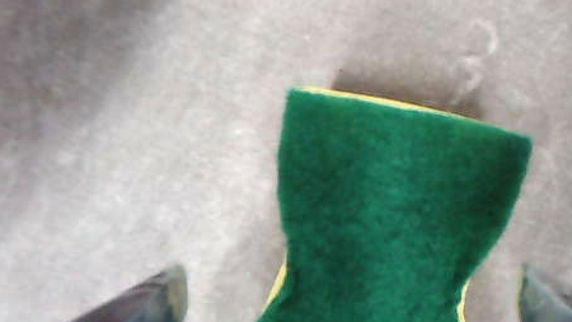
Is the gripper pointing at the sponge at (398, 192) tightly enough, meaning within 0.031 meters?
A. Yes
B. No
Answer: A. Yes
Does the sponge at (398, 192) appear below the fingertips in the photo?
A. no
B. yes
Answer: A. no
